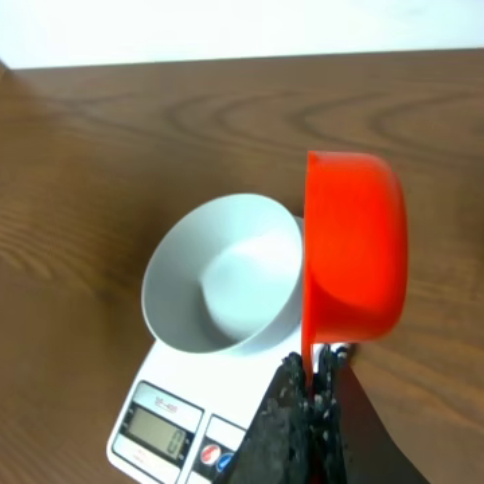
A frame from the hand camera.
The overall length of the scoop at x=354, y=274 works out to 4.4 centimetres.
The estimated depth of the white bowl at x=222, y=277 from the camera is 34.4 centimetres.
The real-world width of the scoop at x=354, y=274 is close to 2.2 centimetres.
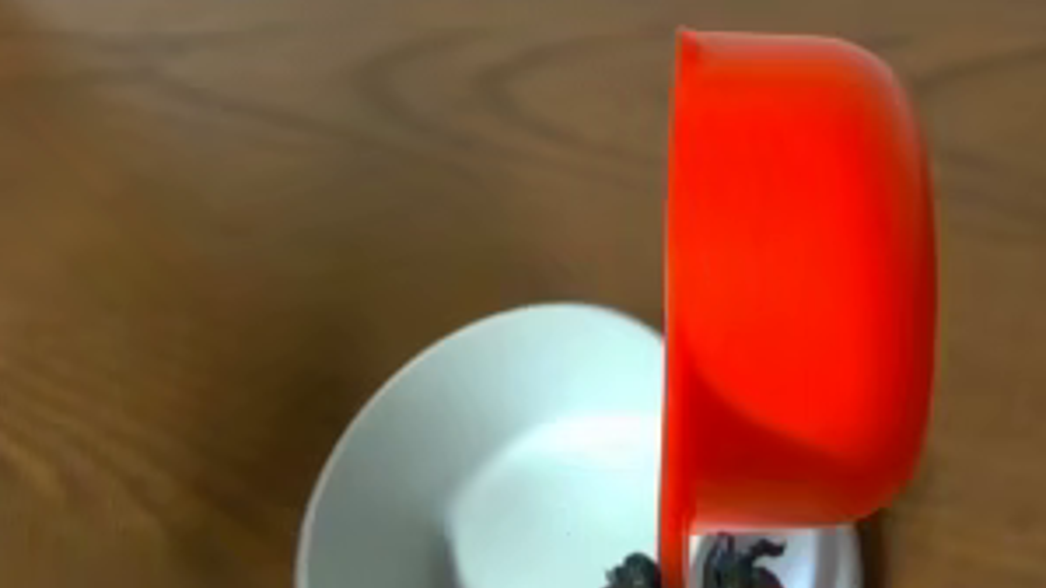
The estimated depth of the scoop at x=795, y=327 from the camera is 9.1 centimetres.
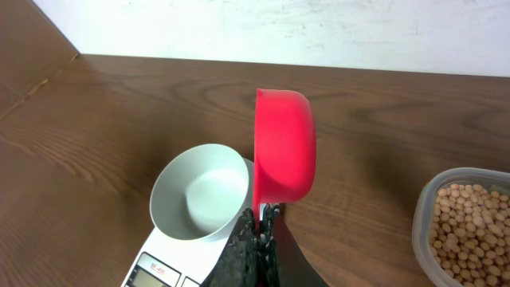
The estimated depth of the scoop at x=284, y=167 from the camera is 9.2 centimetres.
